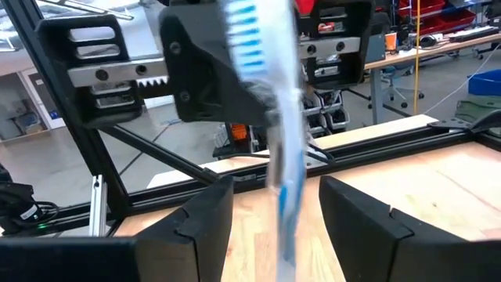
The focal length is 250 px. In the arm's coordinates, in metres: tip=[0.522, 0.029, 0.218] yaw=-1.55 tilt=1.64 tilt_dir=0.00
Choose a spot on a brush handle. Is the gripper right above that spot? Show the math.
Brush handle: pixel (286, 168)
Where the gripper would land: (276, 184)
Error right in the image ≈ 0.006 m
Error up in the image ≈ -0.022 m (measured parallel to the ground, though from here the point appears above the landing spot)
Image right, in the arm's axes = (cos(yaw), sin(yaw)) = (cos(-1.55), sin(-1.55)) = (0.021, -1.000)
Image up, in the arm's axes = (-sin(yaw), cos(yaw)) = (1.000, 0.021)
Move = error right × image right + error up × image up = 0.006 × (0.021, -1.000) + (-0.022) × (1.000, 0.021) = (-0.022, -0.006) m
New position = tip + move = (0.522, 0.029) + (-0.022, -0.006) = (0.500, 0.023) m
Distance to move = √((-0.022)² + (-0.006)²) = 0.023 m
Lined up (within 0.02 m)? 0.023 ≥ 0.02, so no
